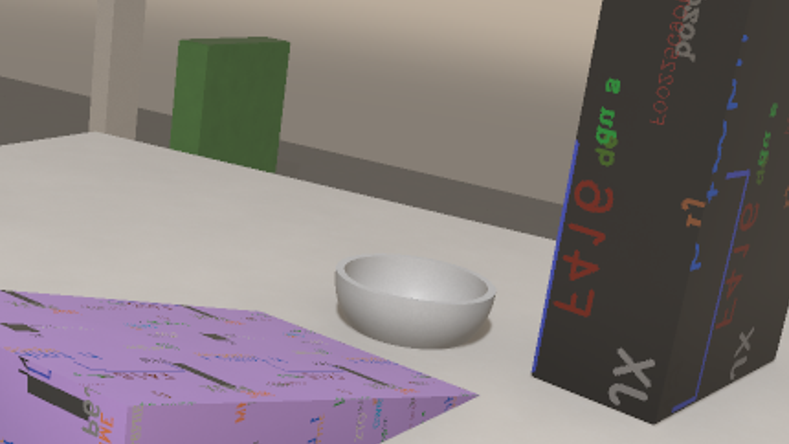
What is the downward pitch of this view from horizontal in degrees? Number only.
14

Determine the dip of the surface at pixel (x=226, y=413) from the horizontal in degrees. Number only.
89

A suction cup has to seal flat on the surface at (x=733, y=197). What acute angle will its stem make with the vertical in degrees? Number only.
90

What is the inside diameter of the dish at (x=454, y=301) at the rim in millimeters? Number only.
48

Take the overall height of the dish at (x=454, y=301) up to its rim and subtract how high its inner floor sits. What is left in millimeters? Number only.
14

